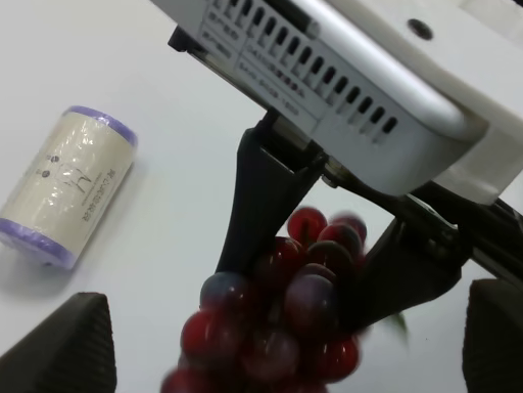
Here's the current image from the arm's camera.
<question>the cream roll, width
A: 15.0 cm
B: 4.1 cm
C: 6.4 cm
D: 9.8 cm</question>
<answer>C</answer>
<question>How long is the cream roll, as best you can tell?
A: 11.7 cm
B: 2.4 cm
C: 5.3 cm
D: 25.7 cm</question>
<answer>A</answer>
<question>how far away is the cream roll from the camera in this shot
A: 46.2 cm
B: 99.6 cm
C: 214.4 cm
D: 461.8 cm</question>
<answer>A</answer>
